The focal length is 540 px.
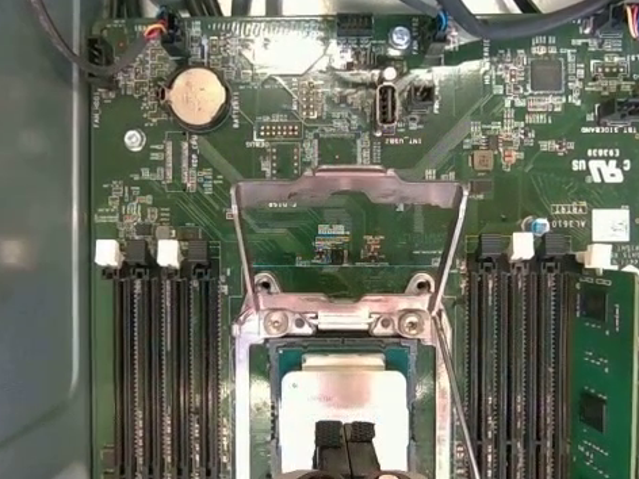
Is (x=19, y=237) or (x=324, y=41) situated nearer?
(x=19, y=237)

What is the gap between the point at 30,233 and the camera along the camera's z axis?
0.521 feet

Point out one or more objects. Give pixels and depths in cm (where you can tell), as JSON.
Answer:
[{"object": "cpu cover", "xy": [345, 190]}, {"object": "coin battery", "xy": [198, 99], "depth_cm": 18.5}, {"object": "green memory module", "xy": [592, 407], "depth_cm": 17.1}]

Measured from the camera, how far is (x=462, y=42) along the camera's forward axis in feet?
0.621

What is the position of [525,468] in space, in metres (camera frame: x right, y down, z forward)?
(0.072, 0.080, 0.187)

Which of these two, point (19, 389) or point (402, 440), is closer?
point (19, 389)

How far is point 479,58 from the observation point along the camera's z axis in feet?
0.621

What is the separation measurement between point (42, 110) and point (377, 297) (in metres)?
0.123

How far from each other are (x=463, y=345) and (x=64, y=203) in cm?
14.5

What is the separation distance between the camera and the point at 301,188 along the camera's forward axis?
0.136 meters

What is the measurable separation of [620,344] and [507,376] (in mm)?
40

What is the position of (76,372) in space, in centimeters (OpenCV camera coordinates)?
(-8.5, 4.6, 18.6)

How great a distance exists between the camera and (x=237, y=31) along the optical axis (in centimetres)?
19.1

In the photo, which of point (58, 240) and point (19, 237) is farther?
point (58, 240)

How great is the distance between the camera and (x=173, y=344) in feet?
0.621

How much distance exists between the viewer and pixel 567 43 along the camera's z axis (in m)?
0.189

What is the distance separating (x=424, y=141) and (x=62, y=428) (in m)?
0.157

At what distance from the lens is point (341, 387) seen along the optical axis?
0.598 feet
